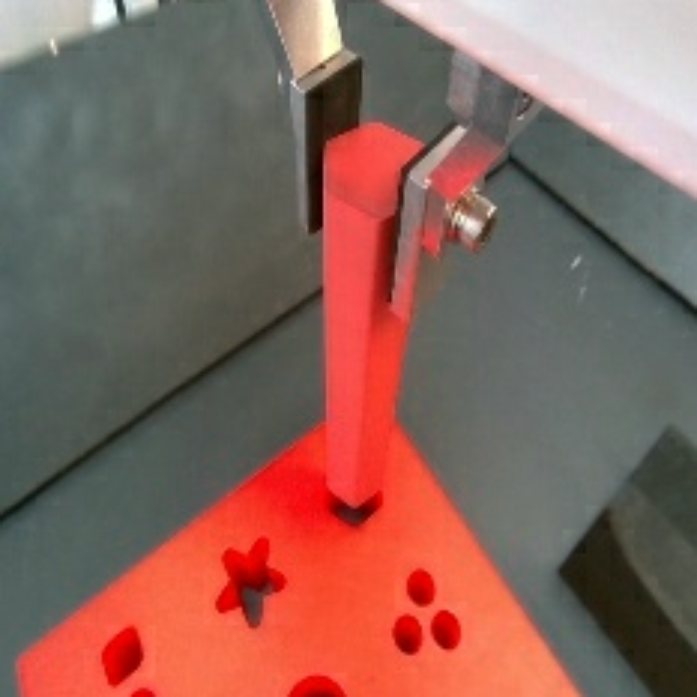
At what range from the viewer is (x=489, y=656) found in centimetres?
23.7

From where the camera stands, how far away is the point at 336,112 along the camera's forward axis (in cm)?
13.3

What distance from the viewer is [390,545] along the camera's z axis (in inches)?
10.41

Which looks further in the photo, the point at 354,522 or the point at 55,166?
the point at 55,166

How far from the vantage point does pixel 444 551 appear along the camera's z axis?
0.263 m

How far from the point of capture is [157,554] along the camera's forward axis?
262mm

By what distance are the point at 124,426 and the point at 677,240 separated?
508 mm

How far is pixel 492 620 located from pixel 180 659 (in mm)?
161

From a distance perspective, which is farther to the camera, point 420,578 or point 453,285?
point 453,285

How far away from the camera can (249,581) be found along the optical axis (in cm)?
28.1

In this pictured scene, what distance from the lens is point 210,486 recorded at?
1.100 ft

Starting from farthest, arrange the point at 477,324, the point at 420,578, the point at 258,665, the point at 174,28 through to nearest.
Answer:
the point at 477,324 > the point at 174,28 > the point at 420,578 > the point at 258,665

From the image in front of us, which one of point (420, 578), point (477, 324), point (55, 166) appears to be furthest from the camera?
point (477, 324)

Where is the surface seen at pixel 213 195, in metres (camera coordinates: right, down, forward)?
(-0.108, -0.092, 0.373)

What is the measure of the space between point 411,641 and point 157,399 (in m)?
0.231

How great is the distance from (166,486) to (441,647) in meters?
0.207

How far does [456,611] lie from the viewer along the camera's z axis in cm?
24.8

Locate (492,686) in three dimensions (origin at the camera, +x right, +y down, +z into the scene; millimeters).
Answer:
(70, 125, 231)

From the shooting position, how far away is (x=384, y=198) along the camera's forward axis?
0.409ft

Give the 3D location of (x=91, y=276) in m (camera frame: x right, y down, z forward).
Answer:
(-0.188, -0.039, 0.335)

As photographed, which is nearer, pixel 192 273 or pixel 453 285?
pixel 192 273

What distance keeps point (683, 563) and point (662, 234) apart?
25.4 centimetres

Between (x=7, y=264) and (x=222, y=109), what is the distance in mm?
177
